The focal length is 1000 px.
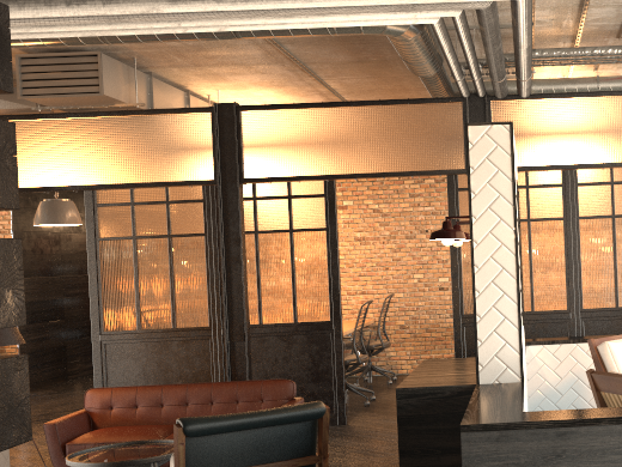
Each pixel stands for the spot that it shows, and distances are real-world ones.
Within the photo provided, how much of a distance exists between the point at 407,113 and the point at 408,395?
355cm

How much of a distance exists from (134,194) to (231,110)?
1.69 metres

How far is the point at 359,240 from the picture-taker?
1290 cm

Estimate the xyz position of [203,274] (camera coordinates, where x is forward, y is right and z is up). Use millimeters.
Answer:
(9418, -902, -375)

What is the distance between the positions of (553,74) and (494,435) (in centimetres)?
595

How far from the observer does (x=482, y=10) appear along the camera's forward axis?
503 cm

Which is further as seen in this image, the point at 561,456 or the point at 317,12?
the point at 317,12

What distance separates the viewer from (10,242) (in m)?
3.60

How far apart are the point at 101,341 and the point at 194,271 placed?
3.39 ft

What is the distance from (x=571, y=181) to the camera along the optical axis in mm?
8704

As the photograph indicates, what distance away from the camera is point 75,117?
337 inches

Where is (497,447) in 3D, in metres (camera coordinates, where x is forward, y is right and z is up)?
(3.67, 0.69, -0.80)

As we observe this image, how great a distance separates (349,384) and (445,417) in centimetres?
551

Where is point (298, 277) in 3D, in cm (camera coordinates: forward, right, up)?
(923, -8, -39)

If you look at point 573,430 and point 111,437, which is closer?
point 573,430

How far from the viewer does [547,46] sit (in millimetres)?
7747

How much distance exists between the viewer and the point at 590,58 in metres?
7.12

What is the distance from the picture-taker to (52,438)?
7266 mm

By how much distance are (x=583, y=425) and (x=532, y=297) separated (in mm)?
5248

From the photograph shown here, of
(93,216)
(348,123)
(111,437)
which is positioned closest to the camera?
(111,437)

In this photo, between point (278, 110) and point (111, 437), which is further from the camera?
point (278, 110)

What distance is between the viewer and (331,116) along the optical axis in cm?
813

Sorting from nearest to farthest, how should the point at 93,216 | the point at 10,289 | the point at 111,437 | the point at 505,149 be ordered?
the point at 10,289 → the point at 505,149 → the point at 111,437 → the point at 93,216
